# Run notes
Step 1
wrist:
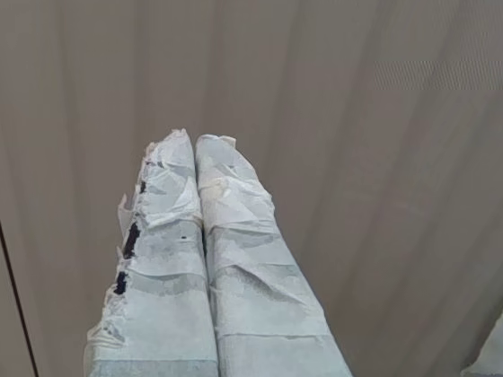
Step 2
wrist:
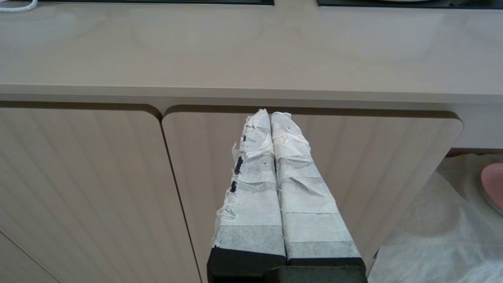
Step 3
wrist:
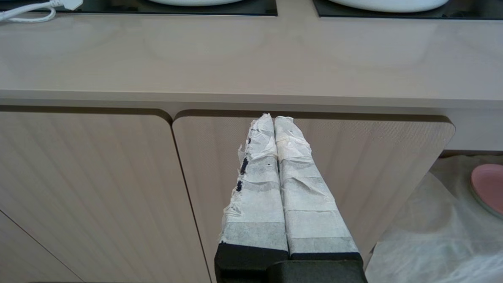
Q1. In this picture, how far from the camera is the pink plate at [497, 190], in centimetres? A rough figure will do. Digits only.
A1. 77

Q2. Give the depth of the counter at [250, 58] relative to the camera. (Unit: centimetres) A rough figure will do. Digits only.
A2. 43

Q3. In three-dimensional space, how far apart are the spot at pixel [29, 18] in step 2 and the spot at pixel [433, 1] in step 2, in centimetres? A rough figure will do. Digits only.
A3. 77

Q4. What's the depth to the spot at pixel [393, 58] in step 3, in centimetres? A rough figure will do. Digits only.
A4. 43

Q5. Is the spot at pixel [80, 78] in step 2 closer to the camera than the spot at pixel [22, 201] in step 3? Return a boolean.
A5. true

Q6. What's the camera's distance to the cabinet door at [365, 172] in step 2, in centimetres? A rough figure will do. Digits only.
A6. 46

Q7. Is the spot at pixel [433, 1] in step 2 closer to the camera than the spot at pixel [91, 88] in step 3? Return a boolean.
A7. false

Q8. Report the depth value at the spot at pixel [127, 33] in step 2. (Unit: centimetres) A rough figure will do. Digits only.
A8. 46

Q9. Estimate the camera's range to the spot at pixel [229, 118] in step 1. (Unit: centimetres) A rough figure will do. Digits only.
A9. 38

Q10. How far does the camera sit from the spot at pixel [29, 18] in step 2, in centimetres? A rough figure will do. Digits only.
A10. 50

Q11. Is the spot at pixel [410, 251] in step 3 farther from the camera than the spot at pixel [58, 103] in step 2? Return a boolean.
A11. true

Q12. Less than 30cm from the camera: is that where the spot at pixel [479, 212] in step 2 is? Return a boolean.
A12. false

